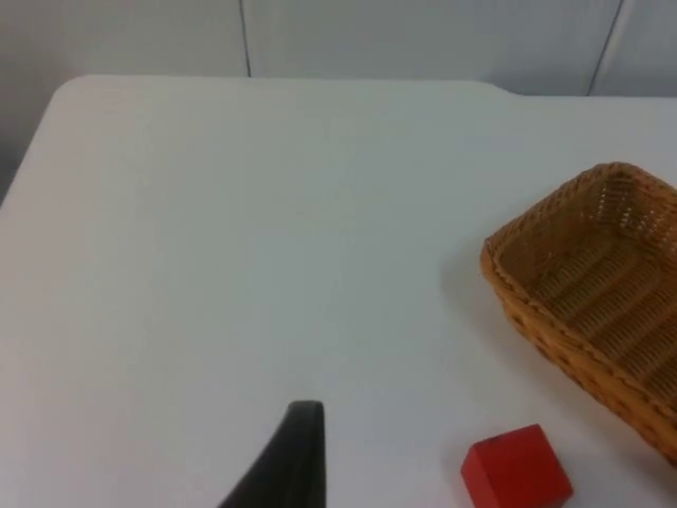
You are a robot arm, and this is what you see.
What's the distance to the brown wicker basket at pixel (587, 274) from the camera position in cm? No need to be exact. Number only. 56
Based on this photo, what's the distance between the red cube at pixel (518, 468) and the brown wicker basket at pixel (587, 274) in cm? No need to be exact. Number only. 21
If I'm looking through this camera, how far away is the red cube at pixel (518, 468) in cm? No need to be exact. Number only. 41
